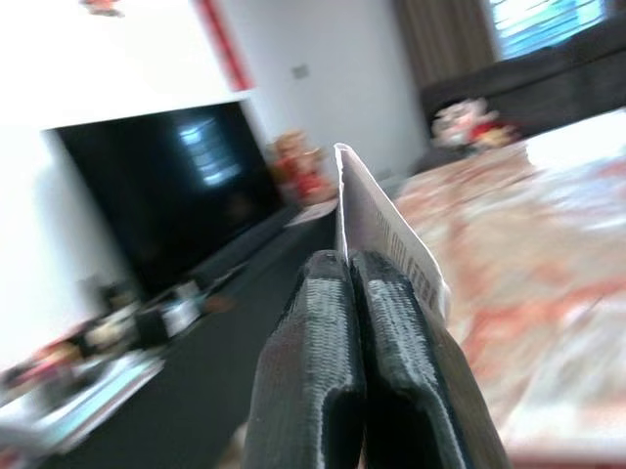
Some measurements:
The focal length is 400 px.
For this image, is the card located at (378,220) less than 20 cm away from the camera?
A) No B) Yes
B
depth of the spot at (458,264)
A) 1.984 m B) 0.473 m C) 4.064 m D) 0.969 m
B
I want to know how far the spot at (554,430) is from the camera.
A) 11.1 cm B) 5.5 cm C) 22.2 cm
C
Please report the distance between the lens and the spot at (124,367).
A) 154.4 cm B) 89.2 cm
B
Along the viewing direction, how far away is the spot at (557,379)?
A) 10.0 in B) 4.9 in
A
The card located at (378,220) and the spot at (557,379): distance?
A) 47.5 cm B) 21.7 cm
B
